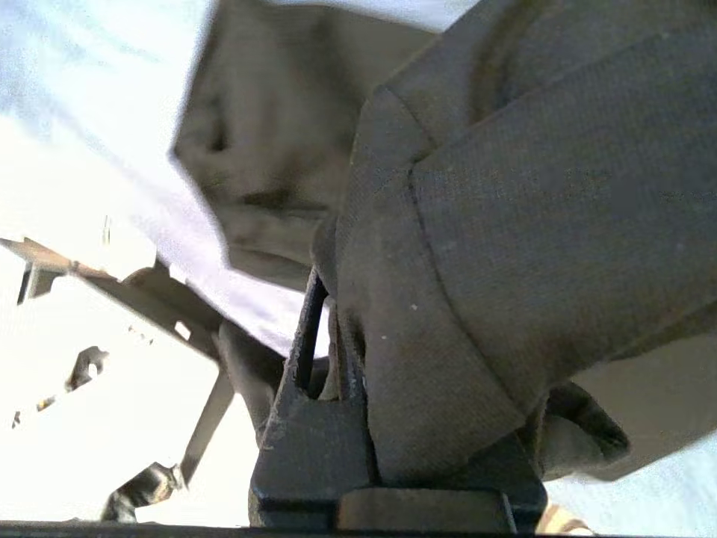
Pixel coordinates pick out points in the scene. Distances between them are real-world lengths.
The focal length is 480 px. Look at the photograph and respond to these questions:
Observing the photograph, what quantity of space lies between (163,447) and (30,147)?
301 millimetres

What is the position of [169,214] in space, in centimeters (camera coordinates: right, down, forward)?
(-14.3, -4.2, 35.6)

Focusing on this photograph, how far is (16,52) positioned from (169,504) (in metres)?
0.439

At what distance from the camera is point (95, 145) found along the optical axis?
34.8cm

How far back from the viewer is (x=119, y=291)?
494 mm

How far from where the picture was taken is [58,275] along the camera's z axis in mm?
488

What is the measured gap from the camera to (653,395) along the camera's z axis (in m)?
0.273

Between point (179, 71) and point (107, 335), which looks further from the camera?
point (107, 335)

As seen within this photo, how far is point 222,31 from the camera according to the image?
0.278 meters

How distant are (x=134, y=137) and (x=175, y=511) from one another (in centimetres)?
37.9

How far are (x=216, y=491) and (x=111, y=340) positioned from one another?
0.604 ft

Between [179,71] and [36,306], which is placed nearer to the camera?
[179,71]

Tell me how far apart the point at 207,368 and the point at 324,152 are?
294mm

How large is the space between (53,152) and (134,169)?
8.1cm

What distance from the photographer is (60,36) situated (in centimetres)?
31.7

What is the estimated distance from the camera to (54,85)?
335 millimetres

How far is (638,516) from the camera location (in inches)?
13.00

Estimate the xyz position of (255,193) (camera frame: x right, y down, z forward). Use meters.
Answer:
(-0.066, -0.048, 0.302)

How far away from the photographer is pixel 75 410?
371 mm

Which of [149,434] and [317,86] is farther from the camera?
[149,434]

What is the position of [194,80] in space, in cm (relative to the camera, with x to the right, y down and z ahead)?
(-10.3, -11.8, 29.3)
